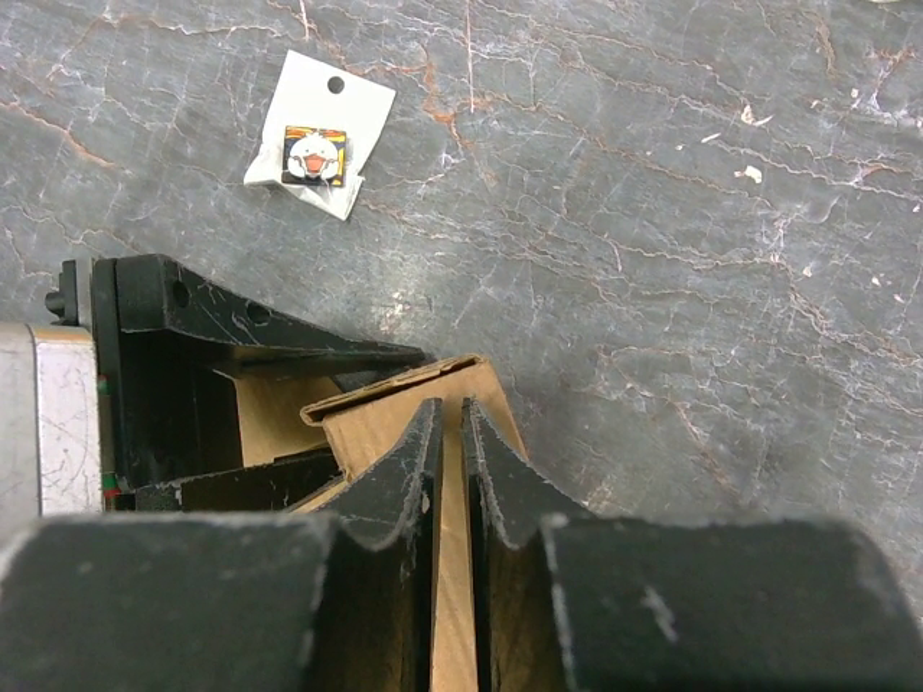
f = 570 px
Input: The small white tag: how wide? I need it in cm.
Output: 5.0
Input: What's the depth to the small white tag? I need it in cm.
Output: 25.5
